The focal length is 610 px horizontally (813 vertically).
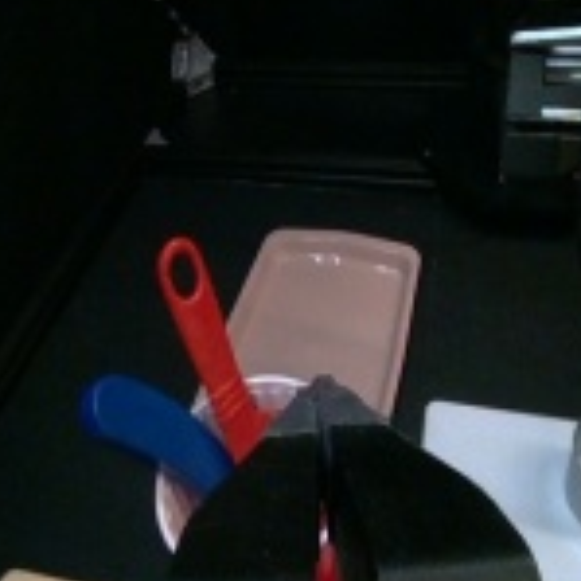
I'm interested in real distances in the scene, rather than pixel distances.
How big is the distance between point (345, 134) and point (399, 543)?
2.033 feet

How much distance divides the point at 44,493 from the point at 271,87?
476 millimetres

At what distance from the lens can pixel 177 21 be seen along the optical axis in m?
0.760

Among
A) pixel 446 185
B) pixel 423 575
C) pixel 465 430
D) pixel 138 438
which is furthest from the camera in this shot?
pixel 446 185

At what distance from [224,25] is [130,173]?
22.2 cm

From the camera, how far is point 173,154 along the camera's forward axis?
26.70 inches

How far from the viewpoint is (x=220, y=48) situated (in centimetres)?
80.4

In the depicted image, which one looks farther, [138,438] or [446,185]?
[446,185]

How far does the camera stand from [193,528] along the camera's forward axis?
0.278 feet

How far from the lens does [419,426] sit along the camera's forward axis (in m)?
0.427

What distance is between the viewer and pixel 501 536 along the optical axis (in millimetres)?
77

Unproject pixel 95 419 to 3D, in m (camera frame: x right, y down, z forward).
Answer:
(-0.084, 0.042, 0.261)

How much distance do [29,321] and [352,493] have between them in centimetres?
49.5

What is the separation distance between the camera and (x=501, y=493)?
1.268ft

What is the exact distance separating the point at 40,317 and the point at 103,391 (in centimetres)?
30.3

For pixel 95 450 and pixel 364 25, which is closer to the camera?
pixel 95 450

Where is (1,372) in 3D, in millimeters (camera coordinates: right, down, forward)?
(-237, 50, 497)

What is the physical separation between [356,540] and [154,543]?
0.331 metres

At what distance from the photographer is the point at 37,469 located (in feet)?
1.456

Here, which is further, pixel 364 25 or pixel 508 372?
pixel 364 25

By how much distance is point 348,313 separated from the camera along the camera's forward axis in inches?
19.89

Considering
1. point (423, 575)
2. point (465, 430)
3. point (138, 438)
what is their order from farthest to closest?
point (465, 430), point (138, 438), point (423, 575)

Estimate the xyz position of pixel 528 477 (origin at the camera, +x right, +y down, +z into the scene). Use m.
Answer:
(0.154, 0.091, 0.391)
